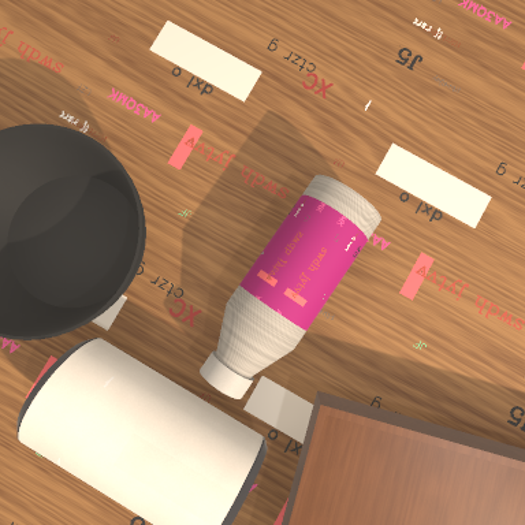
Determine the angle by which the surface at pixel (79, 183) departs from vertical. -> approx. 89 deg
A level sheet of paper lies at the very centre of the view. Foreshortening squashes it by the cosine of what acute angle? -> approx. 7 deg
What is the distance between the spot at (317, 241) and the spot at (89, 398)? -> approx. 144 mm
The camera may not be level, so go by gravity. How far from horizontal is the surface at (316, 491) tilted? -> approx. 0 deg
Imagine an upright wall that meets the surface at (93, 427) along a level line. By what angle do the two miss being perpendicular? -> approx. 8 deg
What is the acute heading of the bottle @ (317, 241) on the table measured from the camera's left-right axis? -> approx. 55 deg
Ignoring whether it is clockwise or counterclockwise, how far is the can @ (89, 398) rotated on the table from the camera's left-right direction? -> approx. 31 deg
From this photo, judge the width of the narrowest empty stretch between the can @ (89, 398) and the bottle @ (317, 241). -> approx. 11 mm
